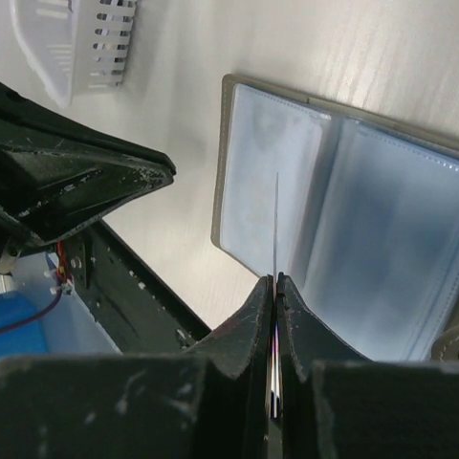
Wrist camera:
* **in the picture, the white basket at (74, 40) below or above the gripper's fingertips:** above
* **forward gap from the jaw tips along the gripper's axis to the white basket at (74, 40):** 17.1 cm
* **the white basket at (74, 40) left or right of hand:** left
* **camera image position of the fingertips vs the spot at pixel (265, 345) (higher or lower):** higher
